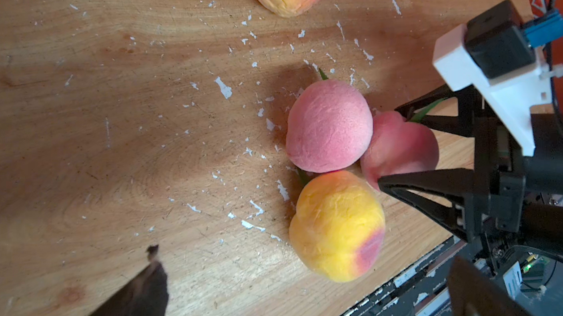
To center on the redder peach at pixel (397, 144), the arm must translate right.
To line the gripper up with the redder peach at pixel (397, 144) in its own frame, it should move 89 mm to the right and 36 mm down.
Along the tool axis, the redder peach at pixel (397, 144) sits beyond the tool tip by 145 mm.
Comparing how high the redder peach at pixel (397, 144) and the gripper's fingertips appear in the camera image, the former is higher.
